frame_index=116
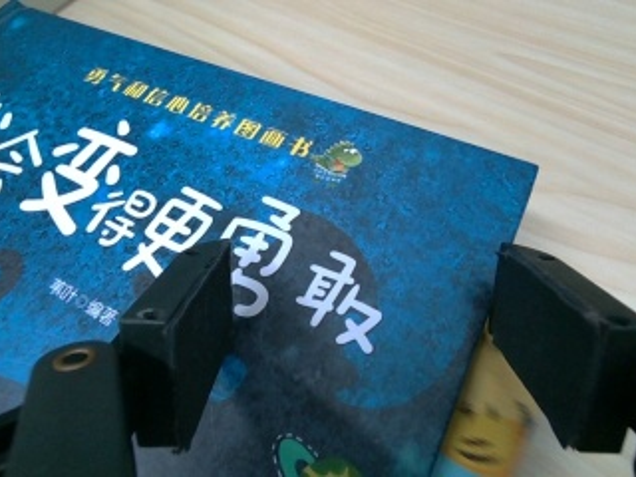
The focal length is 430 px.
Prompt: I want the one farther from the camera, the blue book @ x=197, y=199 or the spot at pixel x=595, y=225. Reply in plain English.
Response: Comparing the blue book @ x=197, y=199 with the spot at pixel x=595, y=225, the object at greater depth is the spot at pixel x=595, y=225.

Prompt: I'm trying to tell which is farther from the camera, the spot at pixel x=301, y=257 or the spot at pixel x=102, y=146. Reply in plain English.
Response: Out of the spot at pixel x=301, y=257 and the spot at pixel x=102, y=146, the one further from the camera is the spot at pixel x=102, y=146.

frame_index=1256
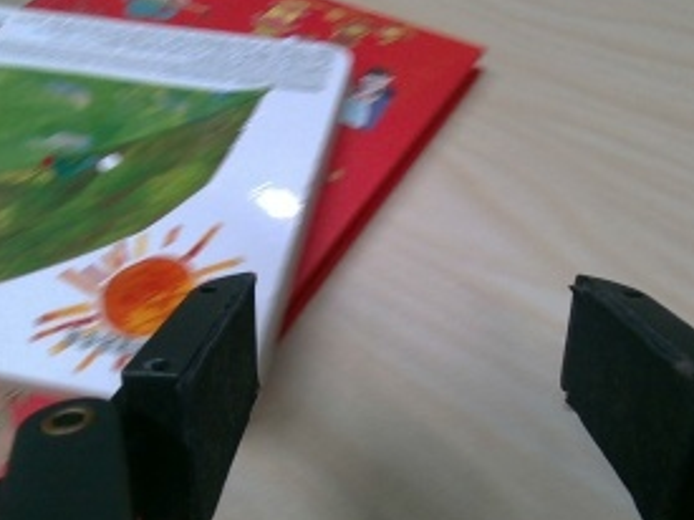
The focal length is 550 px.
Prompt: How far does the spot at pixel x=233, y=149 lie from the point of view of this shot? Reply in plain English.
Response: The distance between the lens and the spot at pixel x=233, y=149 is 6.2in.

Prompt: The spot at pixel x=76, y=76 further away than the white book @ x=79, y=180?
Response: yes

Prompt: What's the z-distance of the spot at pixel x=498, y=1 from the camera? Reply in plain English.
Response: The camera is separated from the spot at pixel x=498, y=1 by 9.2in.

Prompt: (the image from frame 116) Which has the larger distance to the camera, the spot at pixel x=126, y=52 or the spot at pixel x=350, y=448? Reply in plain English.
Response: Ranking the spot at pixel x=126, y=52 and the spot at pixel x=350, y=448 by depth, the farther comes out as the spot at pixel x=126, y=52.

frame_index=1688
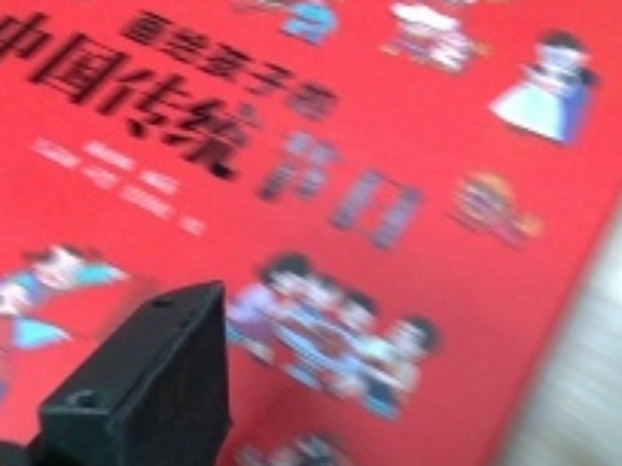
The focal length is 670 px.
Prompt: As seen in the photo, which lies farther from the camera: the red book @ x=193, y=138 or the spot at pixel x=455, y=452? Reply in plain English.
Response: Between the red book @ x=193, y=138 and the spot at pixel x=455, y=452, the more distant from the lens is the red book @ x=193, y=138.

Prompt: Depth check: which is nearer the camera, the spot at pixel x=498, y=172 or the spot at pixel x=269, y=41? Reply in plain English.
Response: In the depth comparison of the spot at pixel x=498, y=172 and the spot at pixel x=269, y=41, the closer one is the spot at pixel x=498, y=172.

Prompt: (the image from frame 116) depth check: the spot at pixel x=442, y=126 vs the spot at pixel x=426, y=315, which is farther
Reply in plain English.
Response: Between the spot at pixel x=442, y=126 and the spot at pixel x=426, y=315, the greater distance from the camera belongs to the spot at pixel x=442, y=126.

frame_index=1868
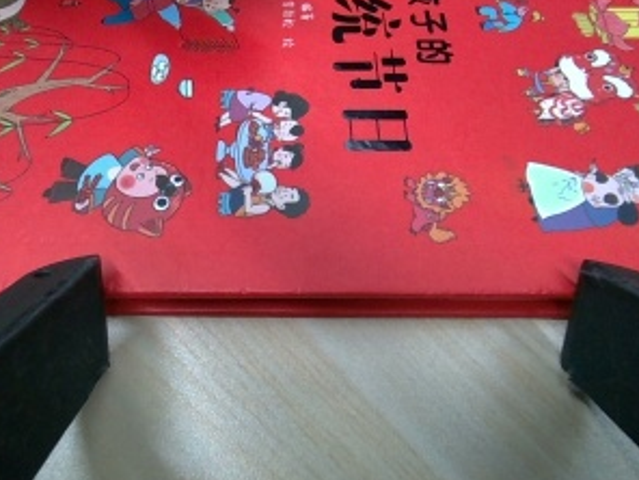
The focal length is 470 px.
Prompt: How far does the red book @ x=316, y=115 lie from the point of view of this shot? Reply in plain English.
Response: The camera's distance to the red book @ x=316, y=115 comes out to 3.9in.

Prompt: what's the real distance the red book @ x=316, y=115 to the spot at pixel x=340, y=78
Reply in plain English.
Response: The Euclidean distance from the red book @ x=316, y=115 to the spot at pixel x=340, y=78 measures 0.5in.

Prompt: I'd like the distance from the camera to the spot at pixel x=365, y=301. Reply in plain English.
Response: The estimated depth of the spot at pixel x=365, y=301 from the camera is 3.5in.

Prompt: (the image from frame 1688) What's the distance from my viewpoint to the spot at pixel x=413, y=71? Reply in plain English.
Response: The spot at pixel x=413, y=71 appears at a camera distance of 5.7in.

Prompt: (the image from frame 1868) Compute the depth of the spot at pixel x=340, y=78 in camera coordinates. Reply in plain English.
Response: The z-distance from the camera to the spot at pixel x=340, y=78 is 4.1in.

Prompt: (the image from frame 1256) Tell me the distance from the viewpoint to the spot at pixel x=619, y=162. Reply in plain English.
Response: From where the picture was taken, the spot at pixel x=619, y=162 is about 7.0in away.

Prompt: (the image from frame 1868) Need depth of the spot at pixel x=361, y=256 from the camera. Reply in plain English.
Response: The spot at pixel x=361, y=256 appears at a camera distance of 3.4in.

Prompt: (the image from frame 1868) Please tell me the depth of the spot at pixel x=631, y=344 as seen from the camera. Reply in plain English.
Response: The z-distance from the camera to the spot at pixel x=631, y=344 is 2.8in.

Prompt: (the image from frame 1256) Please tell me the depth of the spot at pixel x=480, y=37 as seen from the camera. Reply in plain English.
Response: The spot at pixel x=480, y=37 appears at a camera distance of 8.6in.

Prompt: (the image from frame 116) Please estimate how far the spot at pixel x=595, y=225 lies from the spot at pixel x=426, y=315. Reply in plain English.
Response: The segment joining the spot at pixel x=595, y=225 and the spot at pixel x=426, y=315 has a length of 3.7in.

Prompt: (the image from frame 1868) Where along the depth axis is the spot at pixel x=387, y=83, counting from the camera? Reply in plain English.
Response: The distance between the lens and the spot at pixel x=387, y=83 is 4.1in.

